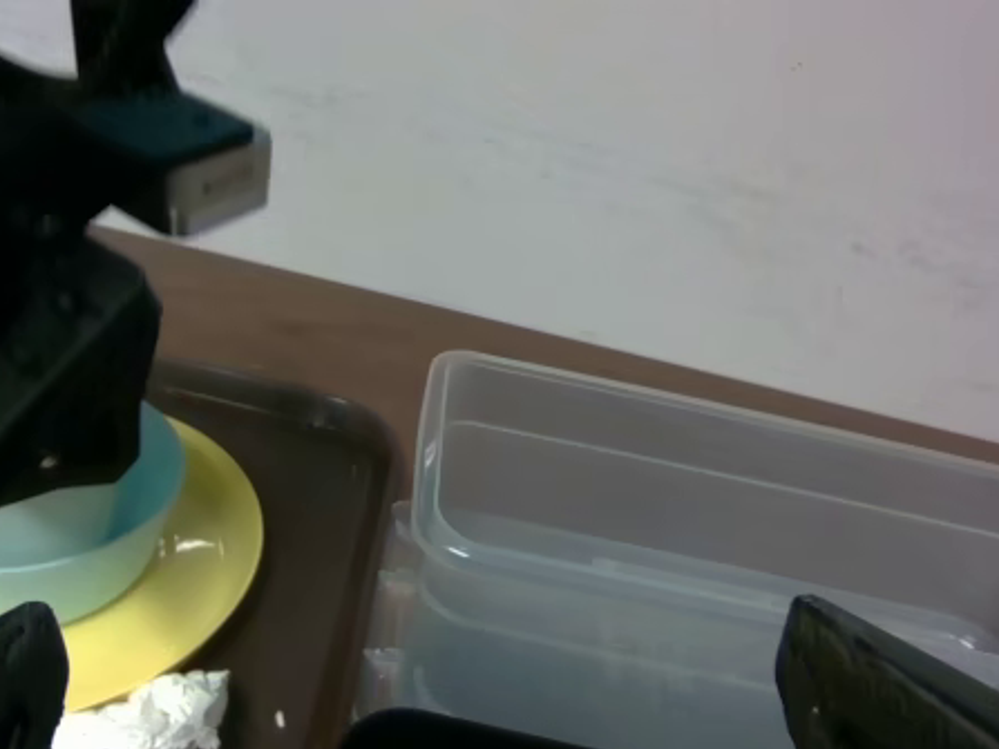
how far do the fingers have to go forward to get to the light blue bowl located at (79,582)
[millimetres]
138
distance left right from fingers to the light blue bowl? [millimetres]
119 to the left
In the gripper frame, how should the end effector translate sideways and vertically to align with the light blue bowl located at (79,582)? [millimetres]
119 to the left and 98 down
